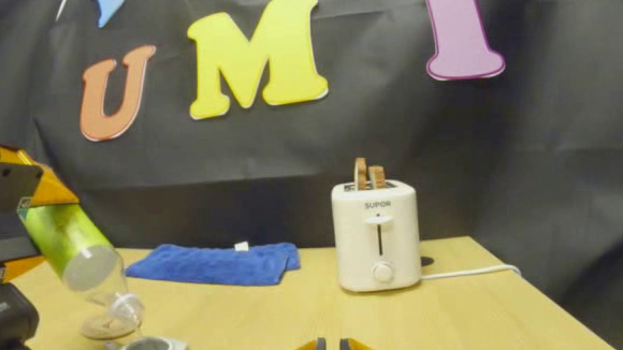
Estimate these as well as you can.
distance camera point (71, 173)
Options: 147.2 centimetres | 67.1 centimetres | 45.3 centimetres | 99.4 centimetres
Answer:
99.4 centimetres
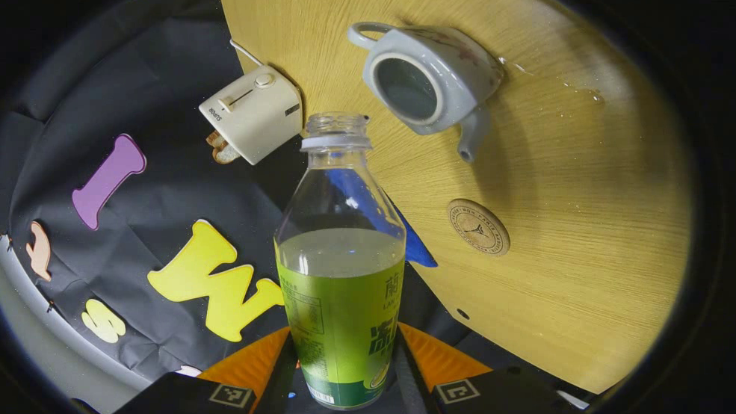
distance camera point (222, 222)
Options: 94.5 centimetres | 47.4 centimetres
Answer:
47.4 centimetres
